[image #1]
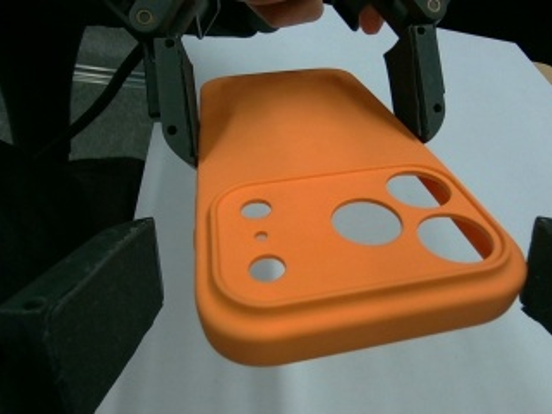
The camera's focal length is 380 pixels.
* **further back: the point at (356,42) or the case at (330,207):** The point at (356,42).
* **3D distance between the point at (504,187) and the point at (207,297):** 0.349m.
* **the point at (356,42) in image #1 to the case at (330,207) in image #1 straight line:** 0.436m.
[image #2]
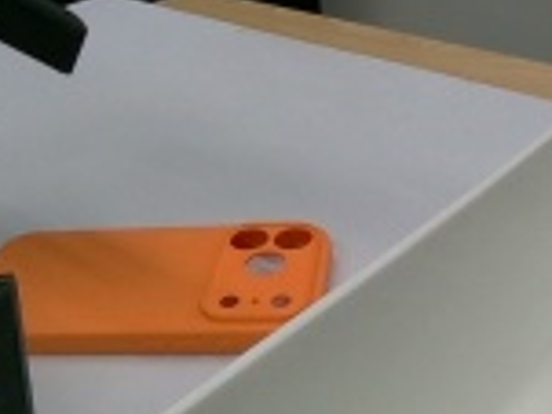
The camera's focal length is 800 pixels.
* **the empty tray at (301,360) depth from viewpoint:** 0.165m.
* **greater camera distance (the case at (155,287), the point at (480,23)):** The point at (480,23).
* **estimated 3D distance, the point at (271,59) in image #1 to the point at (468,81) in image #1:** 0.251m.
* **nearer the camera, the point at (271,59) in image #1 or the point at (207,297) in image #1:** The point at (207,297) in image #1.
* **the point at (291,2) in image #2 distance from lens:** 1.662m.
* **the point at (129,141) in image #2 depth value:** 0.479m.
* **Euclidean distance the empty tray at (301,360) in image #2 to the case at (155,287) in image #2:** 0.168m.
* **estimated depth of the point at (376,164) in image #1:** 0.093m.
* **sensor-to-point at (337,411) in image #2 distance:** 0.181m.
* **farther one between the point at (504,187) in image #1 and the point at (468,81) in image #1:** The point at (468,81) in image #1.
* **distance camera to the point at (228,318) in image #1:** 0.061m.
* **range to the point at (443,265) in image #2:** 0.197m.
